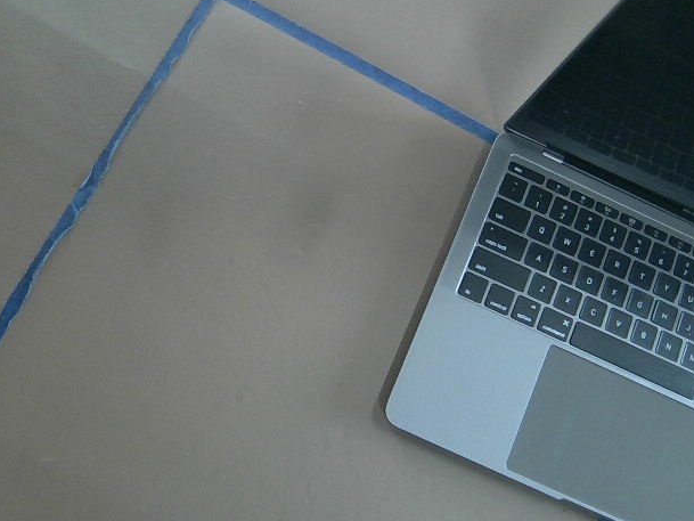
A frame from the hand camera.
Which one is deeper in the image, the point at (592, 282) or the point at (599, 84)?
The point at (592, 282)
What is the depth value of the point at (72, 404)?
~0.324 metres
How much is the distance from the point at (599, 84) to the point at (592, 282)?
~0.132 metres
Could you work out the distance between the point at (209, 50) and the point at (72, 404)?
~0.247 metres
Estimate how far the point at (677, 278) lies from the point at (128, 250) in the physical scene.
~0.372 metres
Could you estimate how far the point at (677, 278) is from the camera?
~0.369 metres
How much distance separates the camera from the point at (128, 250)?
~0.340 metres
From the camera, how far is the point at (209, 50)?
~0.365 metres
